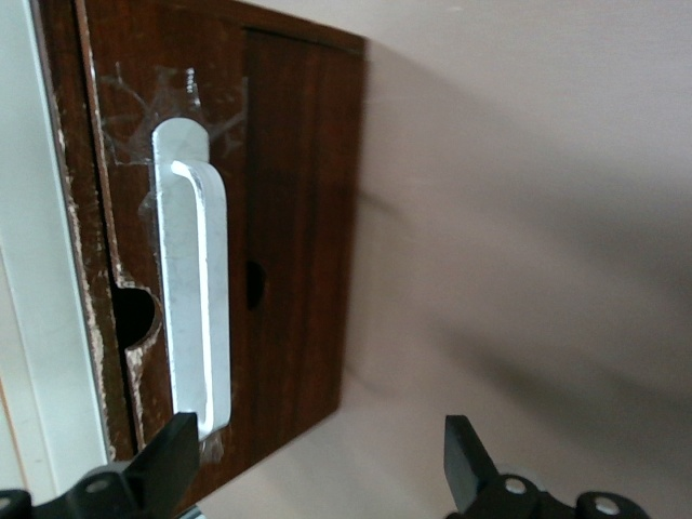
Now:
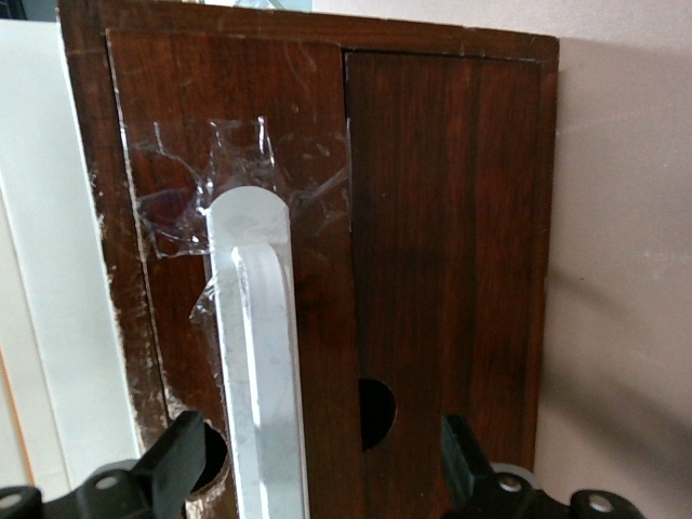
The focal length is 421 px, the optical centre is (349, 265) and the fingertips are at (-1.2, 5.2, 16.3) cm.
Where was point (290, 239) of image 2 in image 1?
[209, 158]
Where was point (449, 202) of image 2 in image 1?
[303, 141]
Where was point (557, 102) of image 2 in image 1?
[364, 81]
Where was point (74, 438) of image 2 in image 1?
[30, 313]
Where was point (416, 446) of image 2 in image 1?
[278, 308]
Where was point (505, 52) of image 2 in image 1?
[338, 43]
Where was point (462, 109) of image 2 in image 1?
[312, 79]
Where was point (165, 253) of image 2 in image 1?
[122, 162]
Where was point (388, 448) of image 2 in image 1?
[261, 309]
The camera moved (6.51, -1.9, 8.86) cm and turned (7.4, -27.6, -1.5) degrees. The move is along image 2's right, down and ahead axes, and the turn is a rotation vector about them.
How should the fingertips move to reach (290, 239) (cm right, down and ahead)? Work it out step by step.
Match in image 1: (209, 158)
Lens distortion: small
With the camera's turn undone = (209, 158) rotated by (-7.4, 27.6, 1.5) degrees = (420, 217)
Parallax in x = 420 - 290 = 130 px
Pixels from centre = 420 - 349 = 71 px
Depth = (focal length * move right - pixels from centre * move ahead) / parallax = (421 * 6.51 - 71 * 8.86) / 130 = (2740.71 - 629.06) / 130 = 2111.65 / 130 = 16.2 cm
Right of the camera = (x - centre x) * depth / focal length = (290 - 349) * 16.2 / 421 = -2.3 cm
Down from the camera = (y - centre y) * depth / focal length = (239 - 265) * 16.2 / 421 = -1.0 cm
Offset = (right, down, depth) - fingertips = (-2.3, -1.0, 16.2) - (-1.2, 5.2, 16.3) = (-1.1, -6.2, -0.1) cm
Between the fingers? no
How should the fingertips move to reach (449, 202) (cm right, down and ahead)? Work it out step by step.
Match in image 1: (303, 141)
Lens distortion: small
With the camera's turn undone = (303, 141) rotated by (-7.4, 27.6, 1.5) degrees = (515, 194)
Parallax in x = 515 - 449 = 66 px
Pixels from centre = 515 - 349 = 166 px
Depth = (focal length * move right - pixels from centre * move ahead) / parallax = (421 * 6.51 - 166 * 8.86) / 66 = (2740.71 - 1470.76) / 66 = 1269.95 / 66 = 19.2 cm
Right of the camera = (x - centre x) * depth / focal length = (449 - 349) * 19.2 / 421 = 4.6 cm
Down from the camera = (y - centre y) * depth / focal length = (202 - 265) * 19.2 / 421 = -2.9 cm
Offset = (right, down, depth) - fingertips = (4.6, -2.9, 19.2) - (-1.2, 5.2, 16.3) = (5.8, -8.1, 2.9) cm
Between the fingers? no
